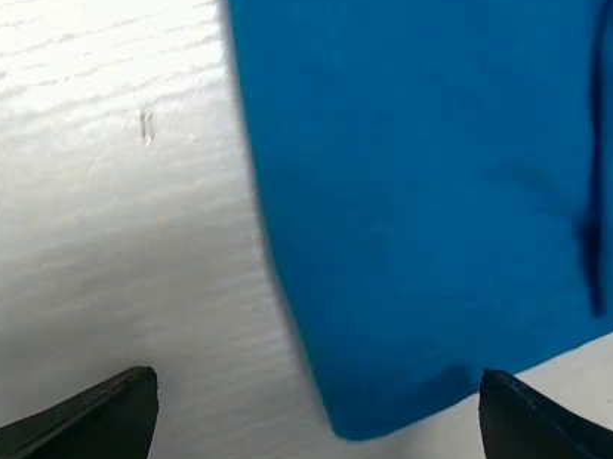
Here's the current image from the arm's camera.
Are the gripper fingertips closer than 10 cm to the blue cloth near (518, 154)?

Yes.

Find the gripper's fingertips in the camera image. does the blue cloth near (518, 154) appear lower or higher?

Higher.

